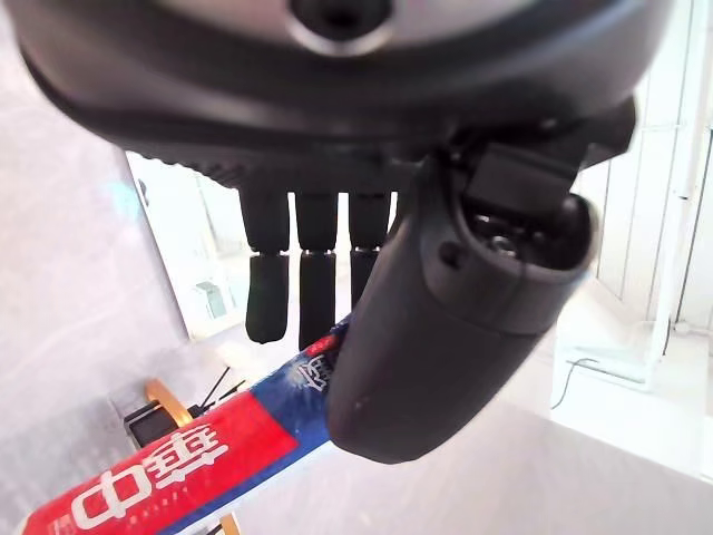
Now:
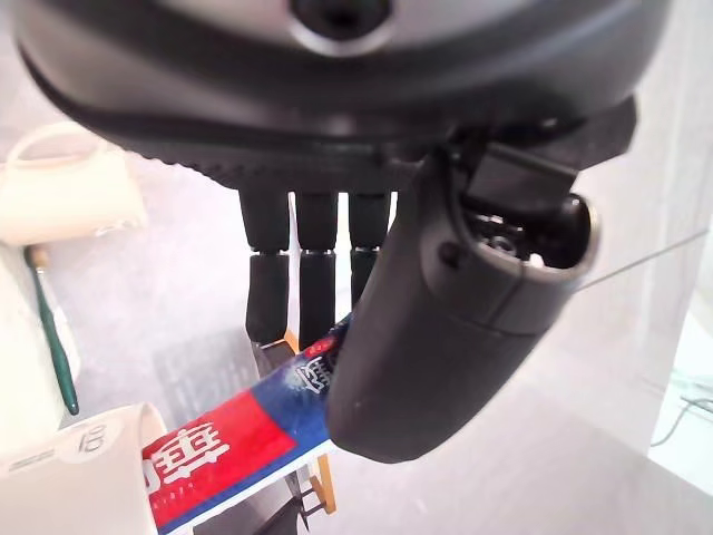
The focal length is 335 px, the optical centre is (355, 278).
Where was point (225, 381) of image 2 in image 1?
moved
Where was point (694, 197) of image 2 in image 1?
out of view
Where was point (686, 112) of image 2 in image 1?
out of view
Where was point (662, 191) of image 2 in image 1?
out of view
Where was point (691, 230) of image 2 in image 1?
out of view
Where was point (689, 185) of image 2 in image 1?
out of view
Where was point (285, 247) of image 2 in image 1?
on the gripper
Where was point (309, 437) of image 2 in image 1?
on the gripper
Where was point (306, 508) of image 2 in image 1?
out of view
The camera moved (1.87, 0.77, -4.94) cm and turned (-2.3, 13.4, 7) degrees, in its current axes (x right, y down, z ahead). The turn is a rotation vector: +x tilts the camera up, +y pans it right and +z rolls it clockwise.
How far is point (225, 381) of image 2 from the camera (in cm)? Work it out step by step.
In image 1: it moved, so can't triangulate
Depth ≈ 6.5 cm
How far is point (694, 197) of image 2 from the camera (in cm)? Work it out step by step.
In image 1: out of view, so can't triangulate
Depth ≈ 26.5 cm
